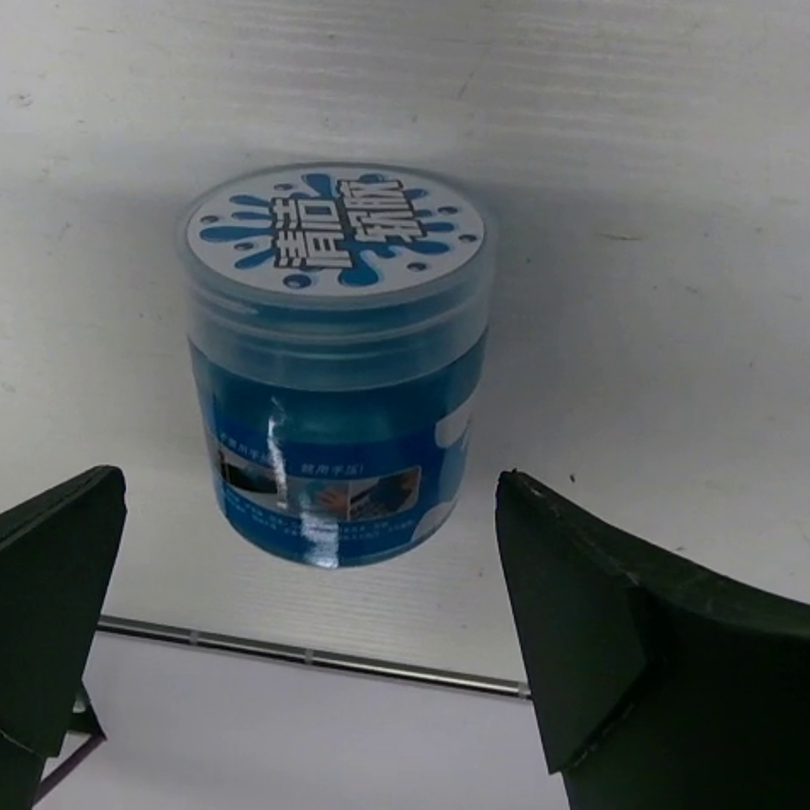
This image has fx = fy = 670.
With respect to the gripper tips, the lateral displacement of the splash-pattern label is 0.6cm to the right.
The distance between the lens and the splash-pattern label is 12.9cm.
